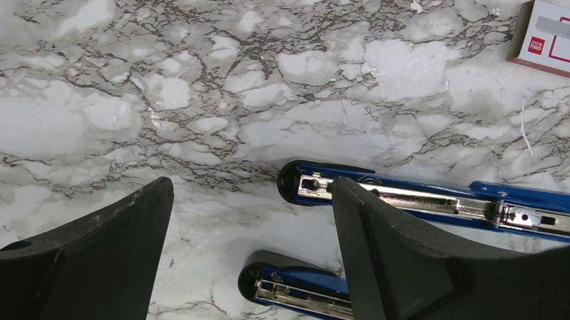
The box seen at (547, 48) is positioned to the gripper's right.
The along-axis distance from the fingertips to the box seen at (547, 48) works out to 10 cm.
